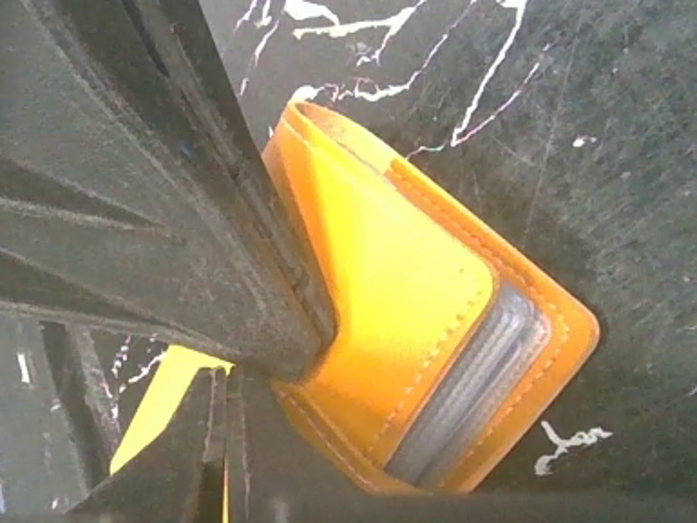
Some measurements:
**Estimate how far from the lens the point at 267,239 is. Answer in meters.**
It's 0.133 m away.

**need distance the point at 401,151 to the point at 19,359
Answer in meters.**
Roughly 0.195 m in a straight line.

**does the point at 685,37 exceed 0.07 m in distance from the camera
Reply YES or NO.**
YES

